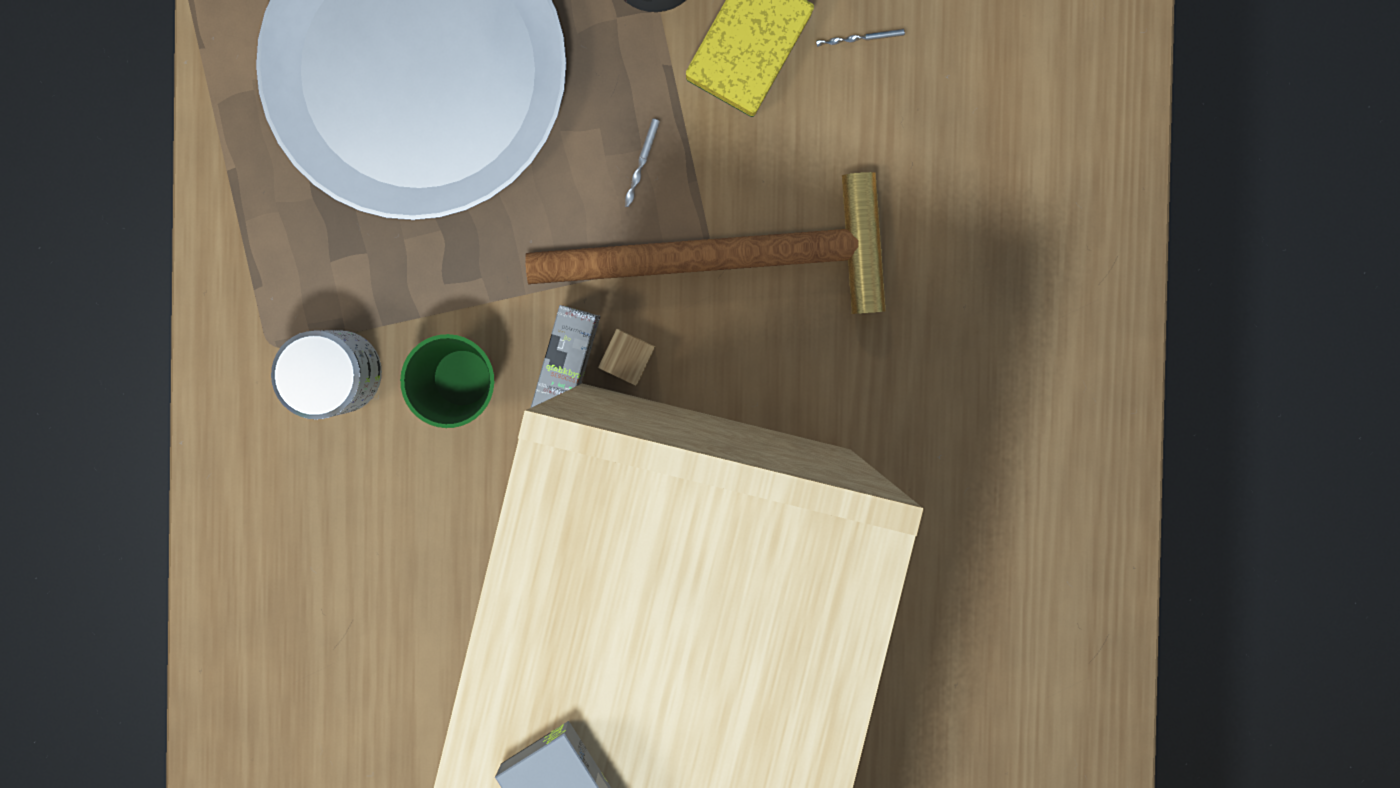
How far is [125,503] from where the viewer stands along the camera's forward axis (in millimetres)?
2401

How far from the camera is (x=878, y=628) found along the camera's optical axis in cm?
117.7

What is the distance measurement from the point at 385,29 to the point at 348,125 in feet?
0.268

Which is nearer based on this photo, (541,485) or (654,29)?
(541,485)

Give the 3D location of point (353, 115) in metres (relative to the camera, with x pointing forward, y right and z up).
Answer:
(1.731, -0.275, 0.221)

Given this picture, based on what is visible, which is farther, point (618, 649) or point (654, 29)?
point (654, 29)

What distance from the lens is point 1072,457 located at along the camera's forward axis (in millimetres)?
1744

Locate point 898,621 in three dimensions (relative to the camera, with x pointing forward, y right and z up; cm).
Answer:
(174.8, 15.9, -18.3)

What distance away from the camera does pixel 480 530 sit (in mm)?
1746

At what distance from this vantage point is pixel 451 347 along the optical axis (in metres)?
1.704

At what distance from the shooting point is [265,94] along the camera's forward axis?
169.2 cm

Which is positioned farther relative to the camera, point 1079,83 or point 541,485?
point 1079,83

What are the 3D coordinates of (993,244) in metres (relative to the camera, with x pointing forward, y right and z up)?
(1.739, 0.234, 0.119)

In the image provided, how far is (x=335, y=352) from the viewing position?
1619mm

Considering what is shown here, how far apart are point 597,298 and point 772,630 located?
0.611 metres

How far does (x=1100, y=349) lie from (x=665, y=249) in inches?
14.06

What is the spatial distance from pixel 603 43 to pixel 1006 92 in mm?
323

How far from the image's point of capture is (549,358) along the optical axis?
1.668 meters

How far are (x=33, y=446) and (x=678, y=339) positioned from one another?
978mm

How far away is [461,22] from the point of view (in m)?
1.729

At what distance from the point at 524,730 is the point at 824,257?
64.1 cm
